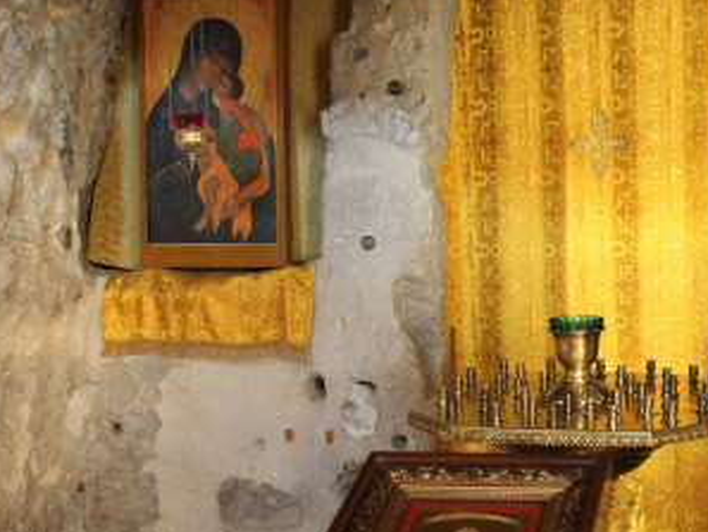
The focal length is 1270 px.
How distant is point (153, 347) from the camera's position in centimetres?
463

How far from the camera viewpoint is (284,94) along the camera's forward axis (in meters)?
4.56

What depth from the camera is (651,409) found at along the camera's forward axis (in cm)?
363

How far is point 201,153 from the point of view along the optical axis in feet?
15.2

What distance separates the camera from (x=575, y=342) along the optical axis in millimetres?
3824

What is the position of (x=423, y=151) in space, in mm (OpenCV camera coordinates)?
(237, -383, 4290)

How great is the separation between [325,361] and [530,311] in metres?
0.90

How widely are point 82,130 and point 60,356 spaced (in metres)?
0.78

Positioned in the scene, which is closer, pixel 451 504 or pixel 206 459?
pixel 451 504

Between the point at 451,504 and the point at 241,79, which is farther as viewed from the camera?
the point at 241,79

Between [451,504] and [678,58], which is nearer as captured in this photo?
[451,504]

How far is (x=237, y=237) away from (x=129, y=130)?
0.57 metres

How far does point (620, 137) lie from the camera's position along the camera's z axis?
15.6ft

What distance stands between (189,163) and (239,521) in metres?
1.27

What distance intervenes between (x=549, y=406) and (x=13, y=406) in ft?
5.75

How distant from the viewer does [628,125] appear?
187 inches

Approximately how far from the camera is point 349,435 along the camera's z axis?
439cm

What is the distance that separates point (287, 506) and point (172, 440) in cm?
48

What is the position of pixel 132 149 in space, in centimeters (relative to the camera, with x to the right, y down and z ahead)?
(-77, -41, 476)

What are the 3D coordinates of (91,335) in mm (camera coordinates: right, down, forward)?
(-897, 246, 4671)

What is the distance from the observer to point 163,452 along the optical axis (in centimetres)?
465
